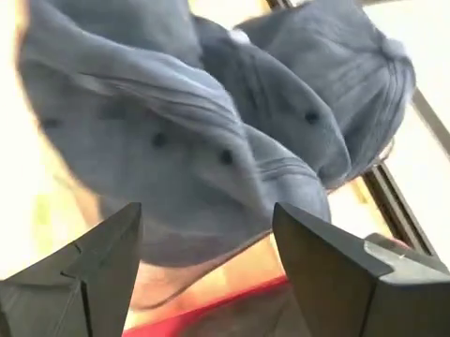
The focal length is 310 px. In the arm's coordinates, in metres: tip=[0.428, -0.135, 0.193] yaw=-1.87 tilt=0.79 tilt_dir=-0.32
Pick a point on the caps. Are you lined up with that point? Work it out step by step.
Caps: pixel (187, 140)
Spot straight below the gripper: (202, 253)
Error right in the image ≈ -0.010 m
Error up in the image ≈ 0.051 m
Image right, in the arm's axes = (cos(yaw), sin(yaw)) = (cos(-1.87), sin(-1.87)) = (-0.295, -0.956)
Image up, in the arm's axes = (-sin(yaw), cos(yaw)) = (0.956, -0.295)
Move = error right * image right + error up * image up = -0.010 * (-0.295, -0.956) + 0.051 * (0.956, -0.295) = (0.052, -0.005) m
Target = tip + move = (0.428, -0.135) + (0.052, -0.005) = (0.480, -0.140) m
Distance to move = sqrt(0.052^2 + (-0.005)^2) = 0.052 m
Lined up (within 0.02 m)? 0.052 >= 0.02, so no
